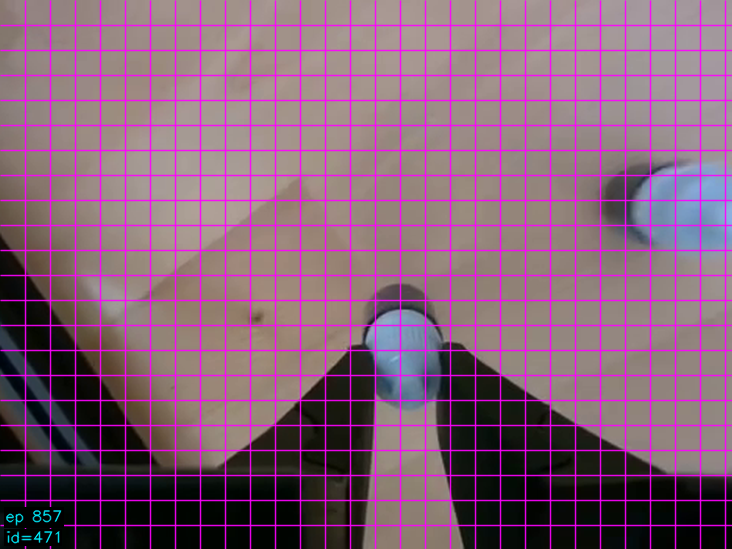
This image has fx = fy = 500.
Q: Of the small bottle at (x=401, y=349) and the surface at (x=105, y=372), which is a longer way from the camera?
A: the surface at (x=105, y=372)
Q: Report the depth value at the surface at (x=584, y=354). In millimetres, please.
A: 144 mm
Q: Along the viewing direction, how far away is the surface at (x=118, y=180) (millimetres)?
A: 160 mm
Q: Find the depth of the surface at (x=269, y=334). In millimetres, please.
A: 162 mm
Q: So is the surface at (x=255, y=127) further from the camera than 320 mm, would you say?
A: no
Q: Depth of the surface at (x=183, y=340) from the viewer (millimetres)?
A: 169 mm
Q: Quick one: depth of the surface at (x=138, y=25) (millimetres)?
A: 148 mm
